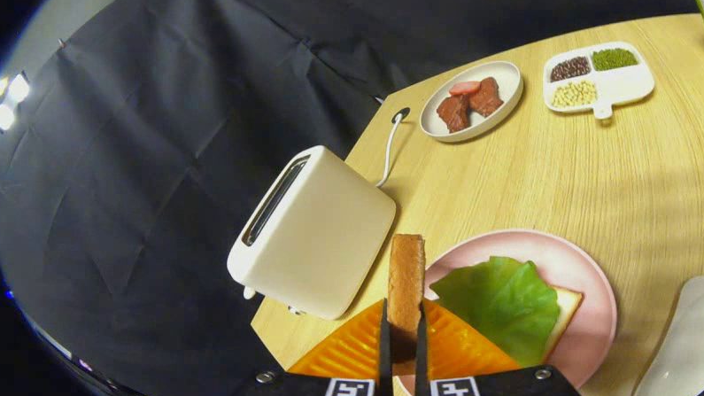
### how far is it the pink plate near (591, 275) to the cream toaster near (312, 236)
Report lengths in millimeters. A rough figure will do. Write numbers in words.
two hundred seventy-nine millimetres

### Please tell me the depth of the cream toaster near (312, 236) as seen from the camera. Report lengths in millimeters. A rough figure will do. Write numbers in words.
three hundred twenty-four millimetres

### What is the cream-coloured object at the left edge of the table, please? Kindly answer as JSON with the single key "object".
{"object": "toaster"}

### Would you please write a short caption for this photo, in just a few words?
Robot gripper assembling a sandwich

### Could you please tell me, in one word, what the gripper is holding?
Bread

